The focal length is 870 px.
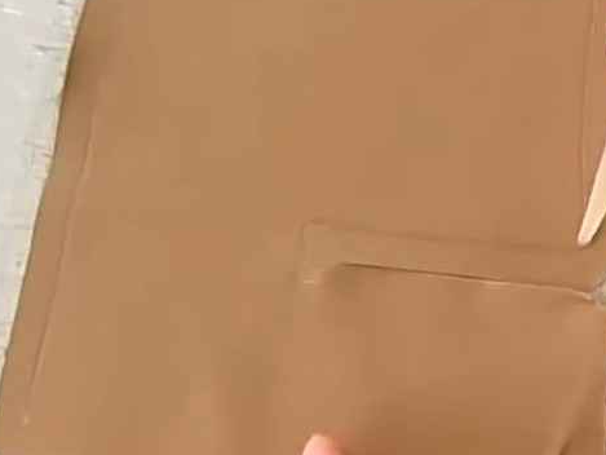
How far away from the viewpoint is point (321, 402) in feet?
0.887

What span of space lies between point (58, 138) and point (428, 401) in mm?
152

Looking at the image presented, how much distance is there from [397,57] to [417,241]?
0.067 metres

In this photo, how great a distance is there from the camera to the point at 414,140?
0.298 m

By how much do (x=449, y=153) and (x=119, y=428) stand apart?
0.137 meters

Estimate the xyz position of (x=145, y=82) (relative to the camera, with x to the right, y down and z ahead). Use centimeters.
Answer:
(-5.1, -4.8, 31.2)

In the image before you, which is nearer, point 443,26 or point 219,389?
point 219,389

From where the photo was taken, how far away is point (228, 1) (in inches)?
12.77

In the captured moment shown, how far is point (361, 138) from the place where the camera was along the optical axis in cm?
30.0

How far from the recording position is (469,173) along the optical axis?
29.0 cm

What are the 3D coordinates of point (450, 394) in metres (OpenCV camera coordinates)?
(0.045, 0.052, 0.265)

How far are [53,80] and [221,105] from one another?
0.202 ft

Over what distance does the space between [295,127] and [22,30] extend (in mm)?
105

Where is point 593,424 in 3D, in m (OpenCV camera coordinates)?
(0.090, 0.061, 0.257)

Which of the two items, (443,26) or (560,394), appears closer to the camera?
(560,394)

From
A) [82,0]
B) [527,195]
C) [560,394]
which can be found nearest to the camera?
[560,394]

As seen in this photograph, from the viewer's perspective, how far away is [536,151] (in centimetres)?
28.8

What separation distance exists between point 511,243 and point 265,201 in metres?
0.083

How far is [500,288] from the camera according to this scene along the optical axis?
27.6 cm

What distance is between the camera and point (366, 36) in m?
0.313

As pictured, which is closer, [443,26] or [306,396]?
[306,396]

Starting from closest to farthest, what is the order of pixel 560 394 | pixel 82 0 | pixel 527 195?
1. pixel 560 394
2. pixel 527 195
3. pixel 82 0

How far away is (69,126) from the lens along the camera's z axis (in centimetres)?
31.5
